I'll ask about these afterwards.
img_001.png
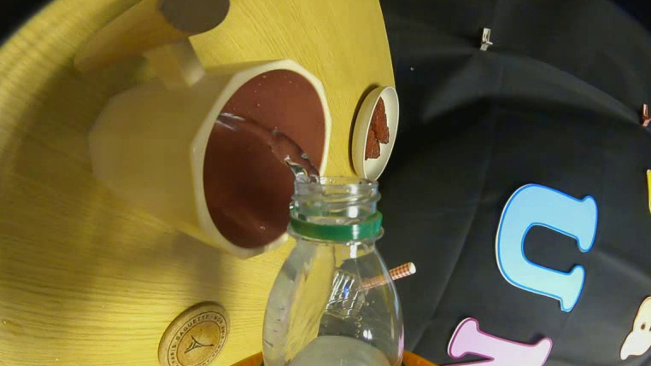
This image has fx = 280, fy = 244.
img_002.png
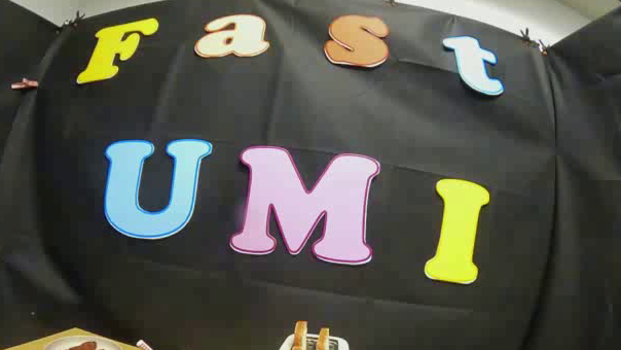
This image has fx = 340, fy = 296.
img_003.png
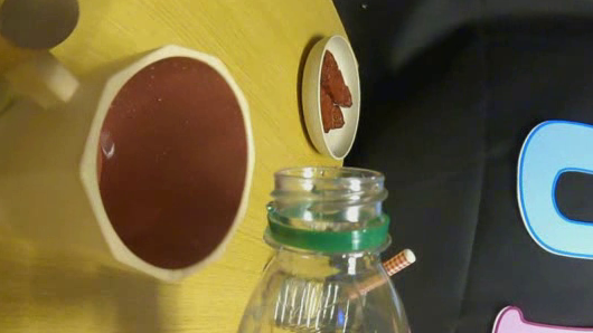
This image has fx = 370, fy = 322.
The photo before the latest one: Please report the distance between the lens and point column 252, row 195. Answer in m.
~0.845 meters

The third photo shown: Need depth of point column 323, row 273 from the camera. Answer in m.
~0.087 meters

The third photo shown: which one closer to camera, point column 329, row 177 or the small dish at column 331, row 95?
Point column 329, row 177

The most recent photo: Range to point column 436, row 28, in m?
~0.804 meters

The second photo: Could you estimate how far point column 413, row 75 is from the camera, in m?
~0.945 meters

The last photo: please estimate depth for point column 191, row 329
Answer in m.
~0.284 meters

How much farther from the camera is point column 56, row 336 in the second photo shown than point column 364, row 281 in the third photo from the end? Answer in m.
0.569 meters

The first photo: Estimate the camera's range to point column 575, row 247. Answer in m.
~0.482 meters

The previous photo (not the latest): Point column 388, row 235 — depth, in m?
~0.811 meters

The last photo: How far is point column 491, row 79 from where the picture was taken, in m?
~0.699 meters

